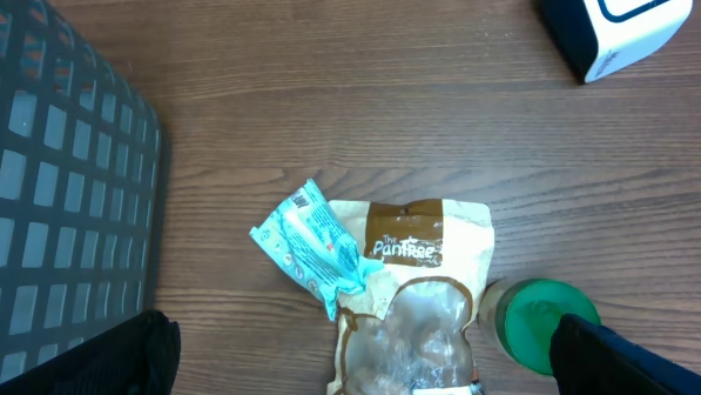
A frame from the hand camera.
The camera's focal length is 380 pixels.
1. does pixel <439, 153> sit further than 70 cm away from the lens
no
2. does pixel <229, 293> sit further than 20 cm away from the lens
yes
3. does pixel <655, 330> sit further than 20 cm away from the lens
yes
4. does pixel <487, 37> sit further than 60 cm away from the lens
no
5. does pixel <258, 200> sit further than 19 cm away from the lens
yes
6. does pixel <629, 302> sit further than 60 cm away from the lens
no
